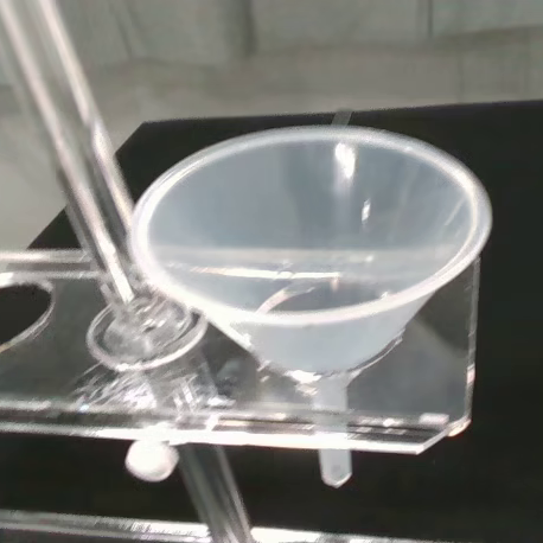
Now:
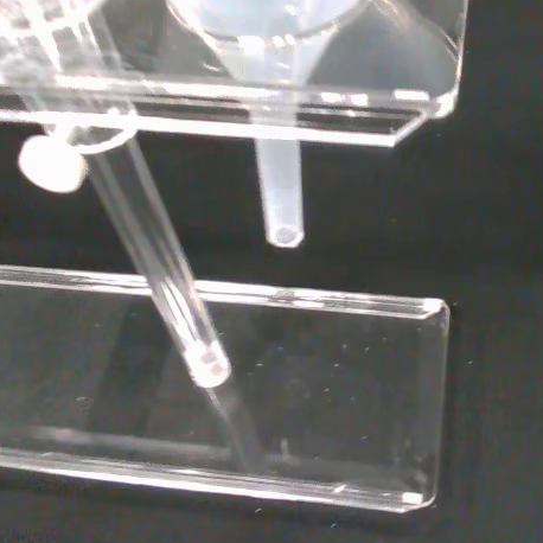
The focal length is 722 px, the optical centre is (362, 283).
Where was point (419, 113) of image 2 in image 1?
[439, 431]
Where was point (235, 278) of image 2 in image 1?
[289, 525]
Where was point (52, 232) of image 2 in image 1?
[126, 485]
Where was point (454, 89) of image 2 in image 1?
[467, 412]
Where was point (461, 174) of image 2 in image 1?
[494, 417]
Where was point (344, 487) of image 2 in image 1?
out of view
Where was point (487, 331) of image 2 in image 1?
out of view
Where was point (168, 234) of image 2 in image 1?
[236, 500]
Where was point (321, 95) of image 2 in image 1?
[365, 419]
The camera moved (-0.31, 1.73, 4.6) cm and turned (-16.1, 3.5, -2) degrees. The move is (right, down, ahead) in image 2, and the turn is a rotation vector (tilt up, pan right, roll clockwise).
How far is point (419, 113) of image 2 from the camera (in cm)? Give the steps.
Same point in image 1: (439, 431)
Lens distortion: small
Corrected for the turn = (439, 431) rotated by (16.1, -3.5, 2) degrees = (392, 228)
Disparity in y = 228 − 113 = 115 px
Pixels from centre = 228 − 283 = -55 px
Depth = (focal length × move down − pixels from centre × move ahead) / disparity = (722 × 1.73 − (-55) × 4.6) / 115 = (1249.06 − (-253)) / 115 = 1502.06 / 115 = 13.1 cm
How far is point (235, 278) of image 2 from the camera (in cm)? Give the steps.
Same point in image 1: (289, 525)
Lens distortion: small
Corrected for the turn = (289, 525) rotated by (16.1, -3.5, 2) degrees = (244, 311)
Disparity in y = 311 − 278 = 33 px
Pixels from centre = 311 − 283 = 28 px
Depth = (focal length × move down − pixels from centre × move ahead) / disparity = (722 × 1.73 − 28 × 4.6) / 33 = (1249.06 − 128.8) / 33 = 1120.26 / 33 = 33.9 cm
